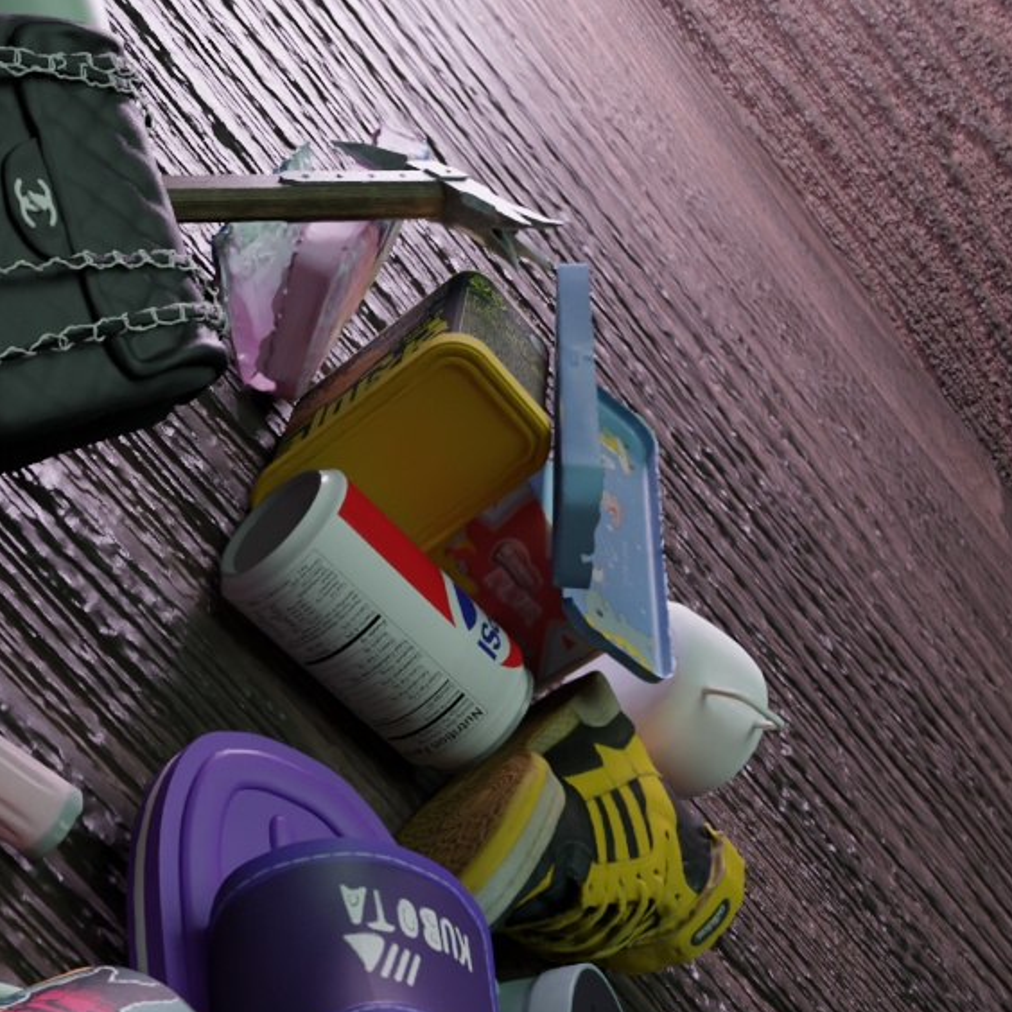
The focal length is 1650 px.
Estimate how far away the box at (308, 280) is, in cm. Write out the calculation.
Opposite edges: (397, 128), (245, 383)
Actual span: about 15.4 cm
Span in the image = sqrt((397 - 245)^2 + (383 - 128)^2) = 297 px
Depth = focal length * actual span / span in the image = 1650 * 15.4 / 297 = 85.6 cm
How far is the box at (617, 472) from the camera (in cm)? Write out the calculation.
Opposite edges: (588, 266), (614, 657)
Actual span: about 18.1 cm
Span in the image = sqrt((614 - 588)^2 + (657 - 266)^2) = 392 px
Depth = focal length * actual span / span in the image = 1650 * 18.1 / 392 = 76.2 cm
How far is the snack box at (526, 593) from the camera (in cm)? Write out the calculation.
Opposite edges: (487, 509), (596, 657)
Actual span: about 8.9 cm
Span in the image = sqrt((596 - 487)^2 + (657 - 509)^2) = 184 px
Depth = focal length * actual span / span in the image = 1650 * 8.9 / 184 = 79.8 cm
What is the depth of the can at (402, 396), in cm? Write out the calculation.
Opposite edges: (256, 505), (508, 301)
Actual span: about 14.8 cm
Span in the image = sqrt((508 - 256)^2 + (505 - 301)^2) = 324 px
Depth = focal length * actual span / span in the image = 1650 * 14.8 / 324 = 75.4 cm
